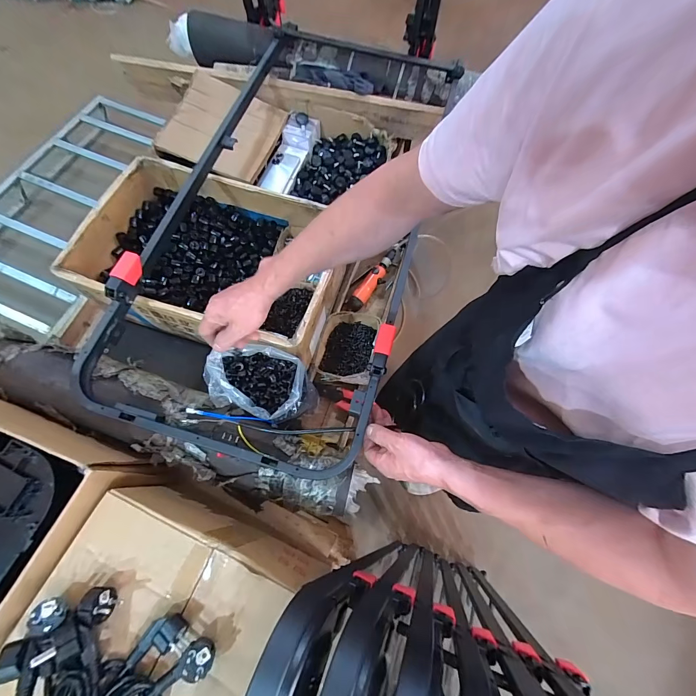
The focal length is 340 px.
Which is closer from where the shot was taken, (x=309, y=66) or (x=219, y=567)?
(x=219, y=567)

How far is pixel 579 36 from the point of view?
207 millimetres

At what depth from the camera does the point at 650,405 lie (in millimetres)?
260

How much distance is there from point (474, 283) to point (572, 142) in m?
1.470

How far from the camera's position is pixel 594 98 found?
0.704 feet

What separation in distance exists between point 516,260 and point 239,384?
19.80 inches

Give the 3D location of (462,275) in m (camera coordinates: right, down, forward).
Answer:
(0.541, -0.342, 1.597)

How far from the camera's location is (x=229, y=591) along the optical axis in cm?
43.4

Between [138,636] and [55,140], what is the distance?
2478mm

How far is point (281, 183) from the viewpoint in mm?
918

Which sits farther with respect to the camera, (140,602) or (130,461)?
(130,461)

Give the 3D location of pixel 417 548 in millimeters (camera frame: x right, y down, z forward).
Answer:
(236, 687, 1159)

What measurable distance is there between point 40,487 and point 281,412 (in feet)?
1.169

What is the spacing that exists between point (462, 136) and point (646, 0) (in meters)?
0.146

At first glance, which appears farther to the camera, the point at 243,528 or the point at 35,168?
the point at 35,168

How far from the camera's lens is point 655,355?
0.250m

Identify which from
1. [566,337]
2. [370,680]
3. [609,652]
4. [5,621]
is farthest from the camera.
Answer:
[609,652]

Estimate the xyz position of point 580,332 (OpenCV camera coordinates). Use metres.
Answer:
(0.204, -0.014, 0.296)

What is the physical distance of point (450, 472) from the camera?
456 millimetres

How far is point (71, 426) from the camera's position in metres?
0.584

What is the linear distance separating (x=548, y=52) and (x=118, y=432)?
71.2 cm

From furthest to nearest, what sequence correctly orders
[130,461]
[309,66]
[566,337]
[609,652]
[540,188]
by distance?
[609,652], [309,66], [130,461], [566,337], [540,188]

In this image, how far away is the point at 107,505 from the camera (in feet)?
1.489
